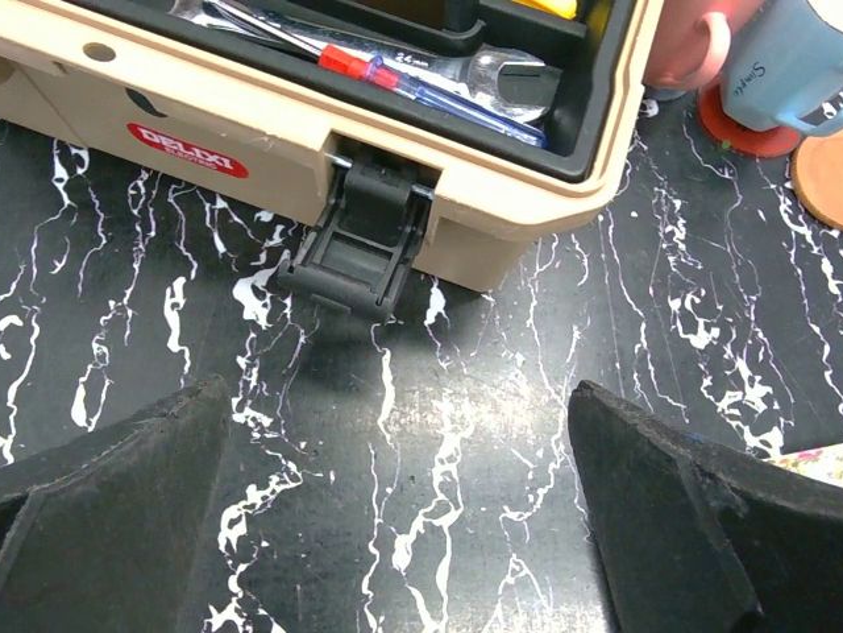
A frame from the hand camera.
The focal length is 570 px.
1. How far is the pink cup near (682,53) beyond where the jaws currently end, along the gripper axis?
31.5cm from the fingertips.
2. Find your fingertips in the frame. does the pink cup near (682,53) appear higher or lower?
The pink cup near (682,53) is higher in the frame.
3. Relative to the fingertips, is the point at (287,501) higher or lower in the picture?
In the picture, the point at (287,501) appears lower than the fingertips.
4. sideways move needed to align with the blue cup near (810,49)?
Close to 26.2cm to the right.
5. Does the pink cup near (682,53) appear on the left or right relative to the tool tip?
Right, judging by the image.
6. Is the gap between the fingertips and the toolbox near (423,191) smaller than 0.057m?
No.
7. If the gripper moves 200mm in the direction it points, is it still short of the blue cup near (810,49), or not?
Yes.
